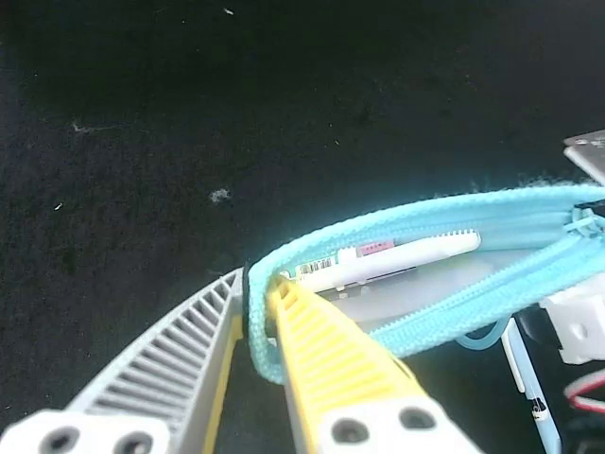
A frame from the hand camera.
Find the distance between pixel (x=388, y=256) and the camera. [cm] Around 16.9 cm.
